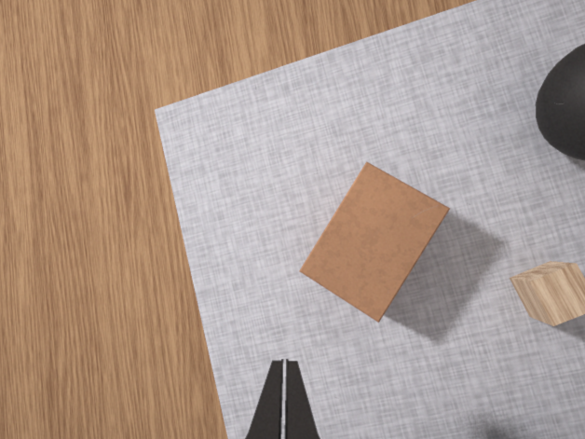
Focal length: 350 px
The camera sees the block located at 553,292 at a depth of 0.166 m.
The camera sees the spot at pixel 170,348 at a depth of 0.218 m.
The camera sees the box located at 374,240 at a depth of 0.171 m.
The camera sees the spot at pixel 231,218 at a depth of 0.217 m.
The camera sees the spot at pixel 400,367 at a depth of 0.196 m.
